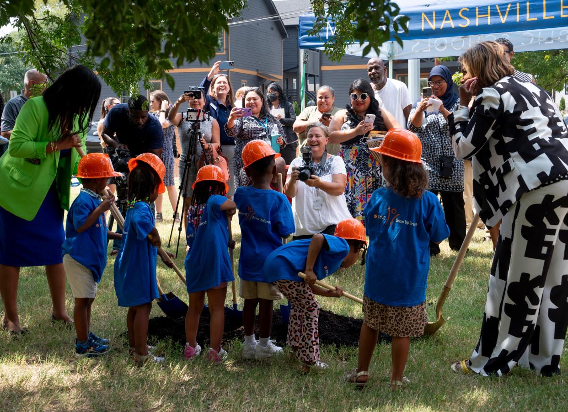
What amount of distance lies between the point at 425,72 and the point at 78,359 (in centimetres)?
3468

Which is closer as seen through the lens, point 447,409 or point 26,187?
point 447,409

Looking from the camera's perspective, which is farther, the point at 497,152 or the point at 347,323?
the point at 347,323

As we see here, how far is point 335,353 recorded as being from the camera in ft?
14.5

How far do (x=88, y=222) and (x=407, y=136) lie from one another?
7.30 feet

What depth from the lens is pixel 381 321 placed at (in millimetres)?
3660

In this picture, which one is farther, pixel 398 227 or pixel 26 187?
pixel 26 187

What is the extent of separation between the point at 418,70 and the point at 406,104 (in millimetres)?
4677

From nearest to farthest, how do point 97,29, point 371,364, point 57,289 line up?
point 97,29 < point 371,364 < point 57,289

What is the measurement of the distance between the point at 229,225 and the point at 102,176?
0.96m

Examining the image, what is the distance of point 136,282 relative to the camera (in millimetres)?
4020

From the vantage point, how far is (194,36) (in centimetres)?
223

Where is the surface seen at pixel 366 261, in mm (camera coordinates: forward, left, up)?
(3770, -519, -351)

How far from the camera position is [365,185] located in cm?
697

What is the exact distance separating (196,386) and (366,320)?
115 cm

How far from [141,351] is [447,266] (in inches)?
159

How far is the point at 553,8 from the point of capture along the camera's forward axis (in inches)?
290

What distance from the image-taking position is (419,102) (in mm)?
7180

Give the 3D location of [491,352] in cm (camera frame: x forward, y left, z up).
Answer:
(399, -138, -98)

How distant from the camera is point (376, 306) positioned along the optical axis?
3693 millimetres

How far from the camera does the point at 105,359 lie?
166 inches

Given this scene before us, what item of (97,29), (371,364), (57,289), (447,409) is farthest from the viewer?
(57,289)

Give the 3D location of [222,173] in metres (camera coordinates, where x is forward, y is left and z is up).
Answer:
(4.32, 0.44, 0.23)
